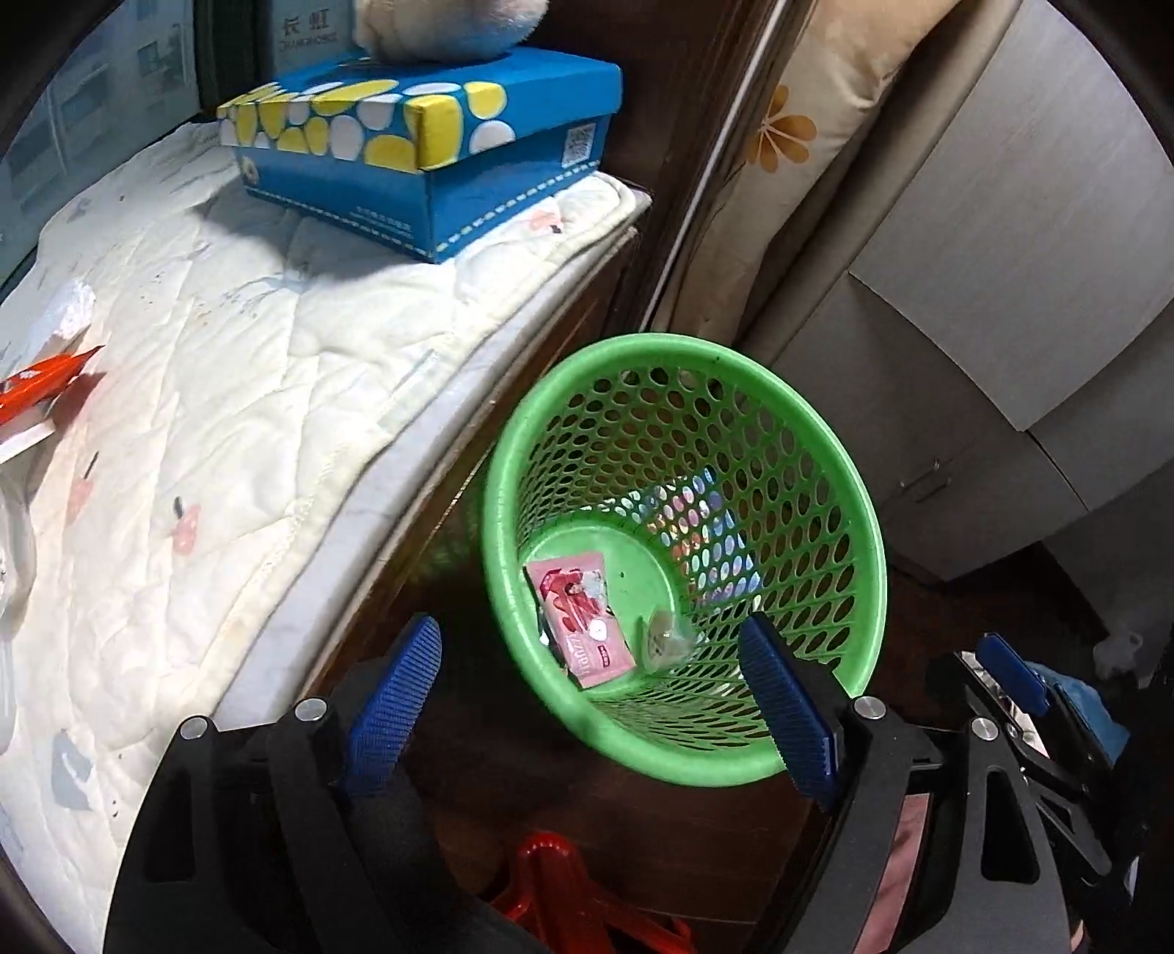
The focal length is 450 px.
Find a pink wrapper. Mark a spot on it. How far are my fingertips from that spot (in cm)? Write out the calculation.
Where the fingertips would meet: pixel (585, 617), depth ~ 13.1 cm
Pink wrapper: pixel (584, 613), depth ~ 42.8 cm
Forward = object depth - fingertip depth = 42.8 - 13.1 = 29.7 cm
Right of the fingertips ~ -0.1 cm
Down from the fingertips ~ 7.5 cm
Distance = sqrt(forward**2 + right**2 + down**2) = sqrt(29.7**2 + (-0.1)**2 + 7.5**2) = 30.6 cm
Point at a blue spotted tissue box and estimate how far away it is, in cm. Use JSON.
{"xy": [426, 154], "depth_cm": 12.8}
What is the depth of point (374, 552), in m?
0.148
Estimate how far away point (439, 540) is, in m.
0.229
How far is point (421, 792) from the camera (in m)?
0.553
